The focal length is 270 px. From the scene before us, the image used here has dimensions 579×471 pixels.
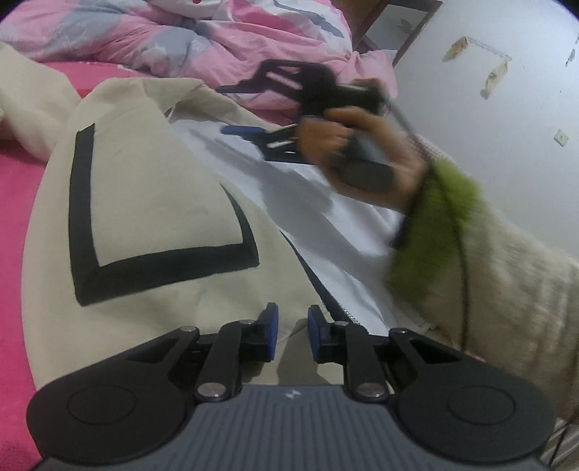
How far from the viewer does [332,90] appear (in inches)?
9.45

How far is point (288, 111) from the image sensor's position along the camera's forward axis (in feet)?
1.827

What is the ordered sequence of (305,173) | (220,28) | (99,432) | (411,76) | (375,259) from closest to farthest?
(99,432) < (375,259) < (305,173) < (220,28) < (411,76)

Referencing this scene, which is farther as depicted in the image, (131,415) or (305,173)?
(305,173)

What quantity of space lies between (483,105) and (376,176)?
71.19 inches

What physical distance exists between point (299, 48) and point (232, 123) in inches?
14.47

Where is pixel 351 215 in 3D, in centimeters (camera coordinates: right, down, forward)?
(7.9, -4.4, 35.4)

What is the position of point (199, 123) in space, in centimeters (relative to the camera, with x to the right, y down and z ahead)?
(-12.4, -16.8, 32.2)

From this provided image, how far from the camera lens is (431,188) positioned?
0.705 ft

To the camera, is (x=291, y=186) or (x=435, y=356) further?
(x=291, y=186)

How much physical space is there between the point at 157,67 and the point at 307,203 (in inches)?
17.45

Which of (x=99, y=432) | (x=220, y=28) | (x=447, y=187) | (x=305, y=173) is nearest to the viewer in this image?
(x=99, y=432)

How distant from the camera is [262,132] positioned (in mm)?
305

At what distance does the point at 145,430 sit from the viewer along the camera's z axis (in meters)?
0.041

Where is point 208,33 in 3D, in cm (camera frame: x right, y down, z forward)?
(-20.3, -52.4, 48.0)

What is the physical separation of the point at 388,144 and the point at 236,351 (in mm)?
213

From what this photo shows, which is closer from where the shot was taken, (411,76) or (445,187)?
(445,187)

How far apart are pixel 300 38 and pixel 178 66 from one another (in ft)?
1.094

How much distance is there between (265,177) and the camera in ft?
1.006

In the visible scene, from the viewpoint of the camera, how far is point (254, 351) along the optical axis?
0.096 meters

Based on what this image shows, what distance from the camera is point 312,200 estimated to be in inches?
12.92

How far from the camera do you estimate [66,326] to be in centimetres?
8.3

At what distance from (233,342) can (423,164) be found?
0.708 feet
